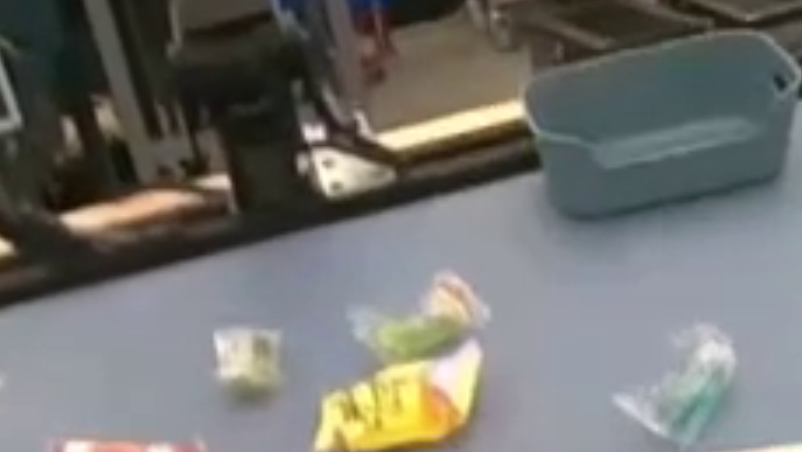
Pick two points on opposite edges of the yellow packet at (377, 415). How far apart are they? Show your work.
True span ≈ 7.4 cm
Edges: (318, 434), (478, 383)
Span in the image = √((478 - 318)² + (434 - 383)²) = 168 px
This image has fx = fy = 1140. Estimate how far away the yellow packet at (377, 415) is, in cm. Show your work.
Depth = focal length × true span / span in the image = 1140 × 7.4 / 168 = 50.2 cm
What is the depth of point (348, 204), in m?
0.76
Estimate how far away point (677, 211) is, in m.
0.65
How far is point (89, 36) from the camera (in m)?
2.75
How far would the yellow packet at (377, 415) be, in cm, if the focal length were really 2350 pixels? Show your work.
Depth = focal length × true span / span in the image = 2350 × 7.4 / 168 = 103.5 cm
